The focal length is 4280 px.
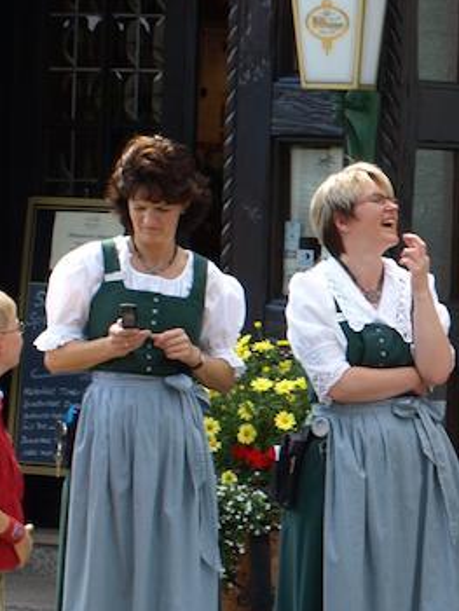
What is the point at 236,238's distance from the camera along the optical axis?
53.6ft

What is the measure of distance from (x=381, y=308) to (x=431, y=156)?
409cm

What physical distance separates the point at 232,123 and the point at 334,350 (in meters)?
4.10

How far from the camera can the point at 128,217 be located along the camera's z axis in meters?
12.5

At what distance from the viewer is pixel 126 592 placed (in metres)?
12.4

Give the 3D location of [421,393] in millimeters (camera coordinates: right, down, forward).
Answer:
(566, 260, 12625)

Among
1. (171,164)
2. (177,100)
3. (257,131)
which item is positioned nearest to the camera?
(171,164)

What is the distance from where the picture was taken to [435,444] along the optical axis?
41.3ft

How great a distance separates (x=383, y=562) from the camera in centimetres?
1245

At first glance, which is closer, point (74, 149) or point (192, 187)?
point (192, 187)

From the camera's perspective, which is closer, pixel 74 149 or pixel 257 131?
pixel 257 131

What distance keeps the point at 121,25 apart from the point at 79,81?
0.33m

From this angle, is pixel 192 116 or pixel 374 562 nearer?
pixel 374 562

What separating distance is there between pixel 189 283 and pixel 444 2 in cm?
443

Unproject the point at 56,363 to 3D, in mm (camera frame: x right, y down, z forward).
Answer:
(-495, 167, 12266)

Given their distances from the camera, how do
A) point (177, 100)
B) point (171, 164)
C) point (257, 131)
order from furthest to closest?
point (177, 100) > point (257, 131) > point (171, 164)

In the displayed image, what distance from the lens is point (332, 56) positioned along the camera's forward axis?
15409 mm

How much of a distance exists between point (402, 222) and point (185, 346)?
3998 millimetres

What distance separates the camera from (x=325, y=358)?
486 inches

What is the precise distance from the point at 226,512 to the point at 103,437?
105 inches

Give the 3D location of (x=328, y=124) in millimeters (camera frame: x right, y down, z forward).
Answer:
(374, -678, 16106)

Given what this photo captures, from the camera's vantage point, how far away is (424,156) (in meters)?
16.5

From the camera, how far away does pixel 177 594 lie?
1228cm
